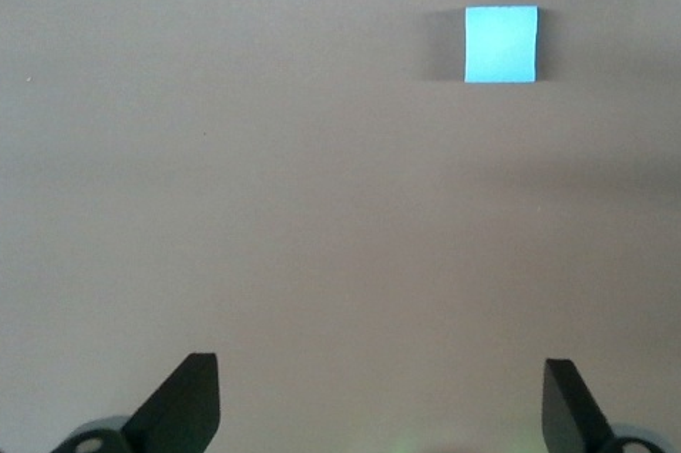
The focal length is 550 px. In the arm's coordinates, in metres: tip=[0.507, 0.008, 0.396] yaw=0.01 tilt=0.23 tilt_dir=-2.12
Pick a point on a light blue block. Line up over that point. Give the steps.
Light blue block: at (502, 33)
Spot straight below the gripper: (453, 132)
Gap right in the picture ≈ 0.044 m
Gap up in the picture ≈ 0.095 m
Picture right, in the arm's axes = (cos(yaw), sin(yaw)) = (cos(0.01), sin(0.01)) = (1.000, 0.010)
Picture up, in the arm's axes = (-sin(yaw), cos(yaw)) = (-0.010, 1.000)
Move = gap right × picture right + gap up × picture up = 0.044 × (1.000, 0.010) + 0.095 × (-0.010, 1.000) = (0.043, 0.095) m
Goal = tip + move = (0.507, 0.008) + (0.043, 0.095) = (0.550, 0.103) m
Distance to move = √(0.043² + 0.095²) = 0.104 m
Lined up before the move (within 0.02 m)? 0.104 ≥ 0.02, so no
